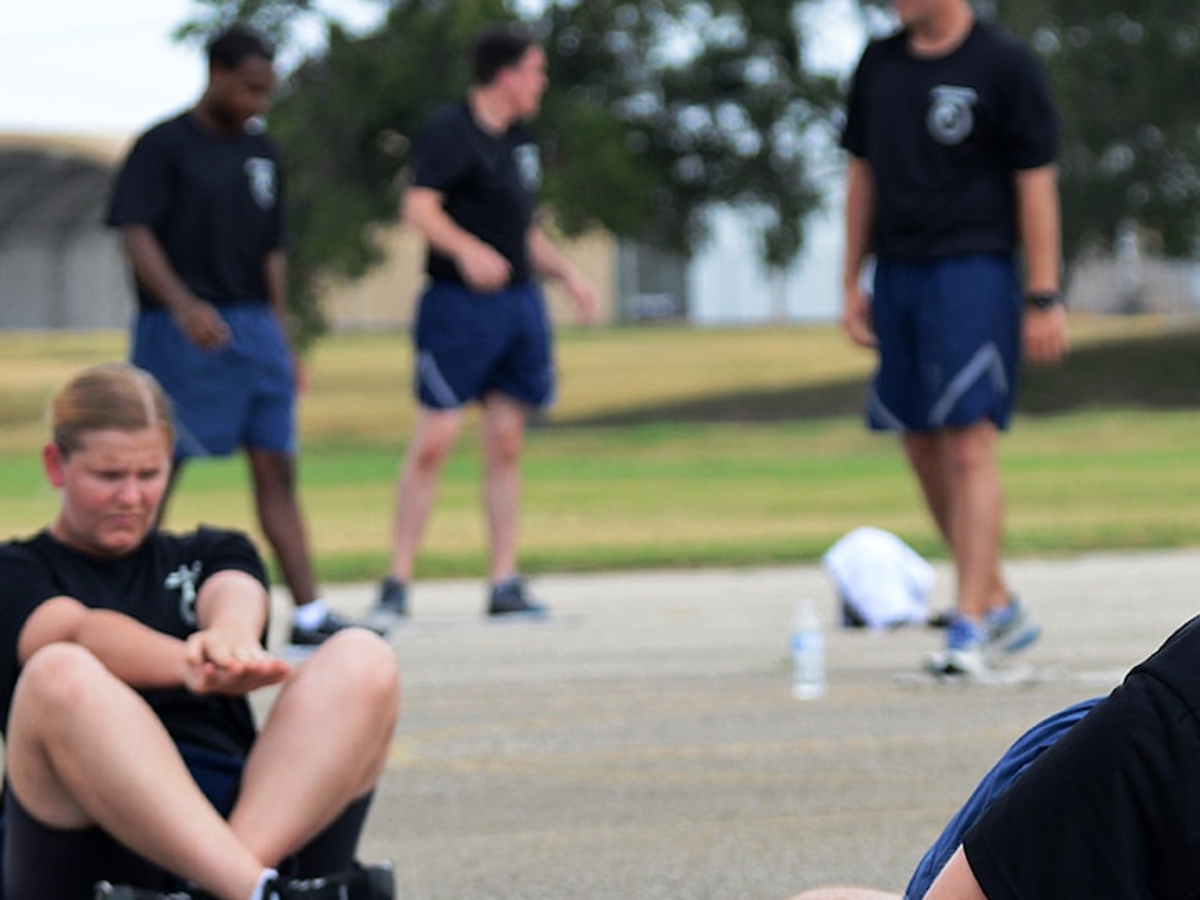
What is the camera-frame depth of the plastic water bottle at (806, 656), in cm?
1138.3
